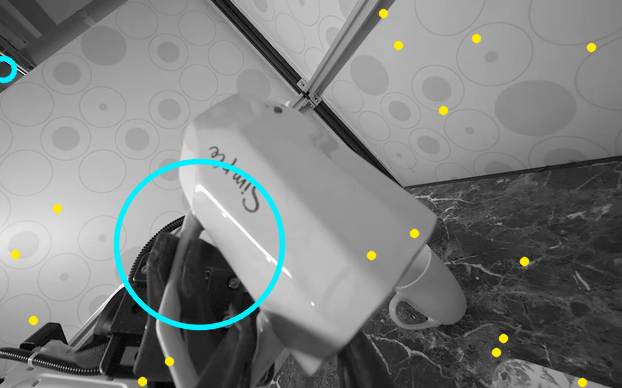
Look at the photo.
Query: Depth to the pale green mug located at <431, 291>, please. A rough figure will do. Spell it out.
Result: Thirty-seven centimetres.
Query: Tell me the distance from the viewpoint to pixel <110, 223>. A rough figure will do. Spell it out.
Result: Sixty-one centimetres.
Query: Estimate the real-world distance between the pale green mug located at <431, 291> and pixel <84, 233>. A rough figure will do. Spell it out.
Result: Seventy-six centimetres.
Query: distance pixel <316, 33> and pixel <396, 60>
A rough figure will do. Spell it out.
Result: Twenty-one centimetres.
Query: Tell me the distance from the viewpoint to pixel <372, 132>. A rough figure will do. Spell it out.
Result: Seventy-six centimetres.
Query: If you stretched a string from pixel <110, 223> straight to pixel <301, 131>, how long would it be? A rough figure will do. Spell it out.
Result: Seventy-two centimetres.
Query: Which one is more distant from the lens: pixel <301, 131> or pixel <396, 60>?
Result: Pixel <396, 60>.
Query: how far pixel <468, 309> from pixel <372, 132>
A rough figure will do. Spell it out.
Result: Forty-nine centimetres.
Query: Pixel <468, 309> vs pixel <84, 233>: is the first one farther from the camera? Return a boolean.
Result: False
